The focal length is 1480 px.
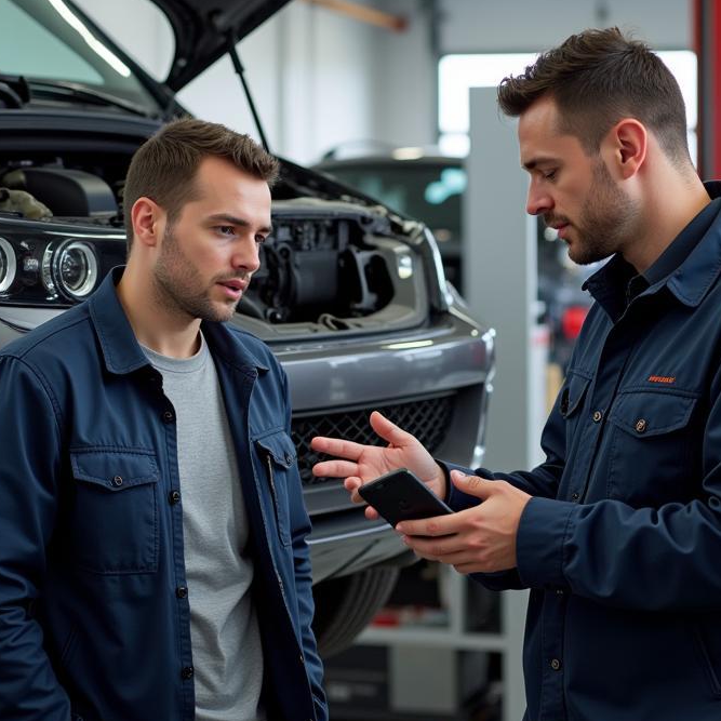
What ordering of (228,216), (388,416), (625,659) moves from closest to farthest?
(625,659)
(228,216)
(388,416)

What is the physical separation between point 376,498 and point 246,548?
32 cm

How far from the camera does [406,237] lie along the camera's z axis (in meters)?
3.55

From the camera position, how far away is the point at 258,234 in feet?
6.85

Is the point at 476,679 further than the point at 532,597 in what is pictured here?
Yes

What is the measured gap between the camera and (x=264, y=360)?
7.16 feet

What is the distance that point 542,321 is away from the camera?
608 cm

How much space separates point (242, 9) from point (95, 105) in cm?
55

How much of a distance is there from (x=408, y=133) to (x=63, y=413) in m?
17.2

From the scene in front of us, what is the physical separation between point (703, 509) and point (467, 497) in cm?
44

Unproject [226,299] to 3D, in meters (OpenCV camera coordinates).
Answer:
(-0.18, -0.08, 2.02)

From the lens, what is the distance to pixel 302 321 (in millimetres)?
3292

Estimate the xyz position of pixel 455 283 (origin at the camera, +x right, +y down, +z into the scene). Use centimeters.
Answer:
(50, -40, 769)

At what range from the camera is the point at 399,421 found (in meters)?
3.22

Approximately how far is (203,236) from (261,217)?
0.10 metres

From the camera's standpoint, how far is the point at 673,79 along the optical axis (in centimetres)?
176

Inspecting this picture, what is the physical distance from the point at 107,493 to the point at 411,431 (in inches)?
57.6

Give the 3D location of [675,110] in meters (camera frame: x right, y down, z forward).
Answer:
(0.38, -0.30, 1.79)

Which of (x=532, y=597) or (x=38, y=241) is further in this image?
(x=38, y=241)

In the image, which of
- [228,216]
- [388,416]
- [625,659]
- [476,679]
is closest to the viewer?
[625,659]

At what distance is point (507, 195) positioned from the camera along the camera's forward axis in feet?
16.0

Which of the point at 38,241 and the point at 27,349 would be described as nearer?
the point at 27,349

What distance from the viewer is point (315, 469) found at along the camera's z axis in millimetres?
1890
